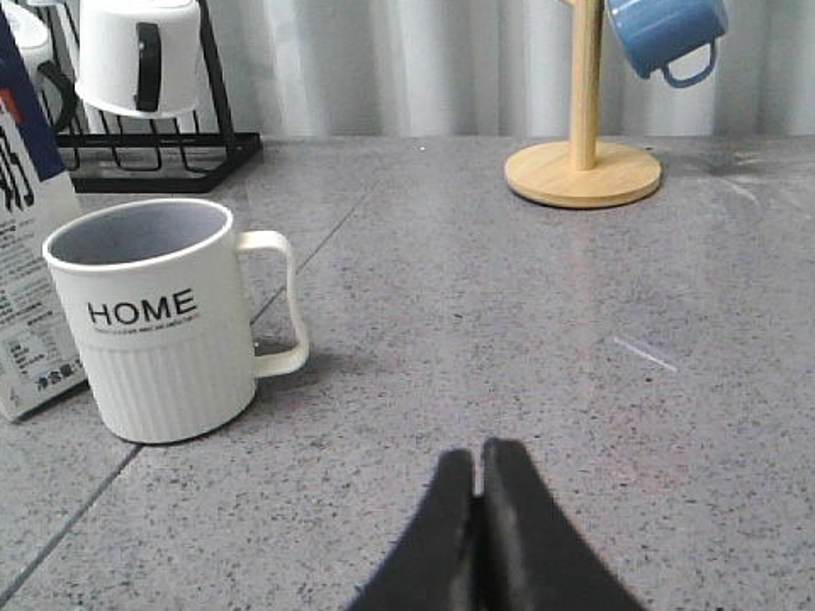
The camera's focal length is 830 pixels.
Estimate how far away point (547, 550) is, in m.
0.084
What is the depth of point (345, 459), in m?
0.382
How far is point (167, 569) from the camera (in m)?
0.327
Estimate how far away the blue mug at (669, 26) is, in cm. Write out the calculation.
True size ~ 7.3 cm
Endpoints: (624, 49), (722, 1)
Apparent size = sqrt((722 - 624)**2 + (49 - 1)**2) = 109 px
Distance = focal length * true size / apparent size = 830 * 7.3 / 109 = 55.6 cm
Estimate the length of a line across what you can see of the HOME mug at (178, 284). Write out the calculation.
True size ~ 11.5 cm
Endpoints: (149, 201), (226, 421)
Apparent size = sqrt((226 - 149)**2 + (421 - 201)**2) = 233 px
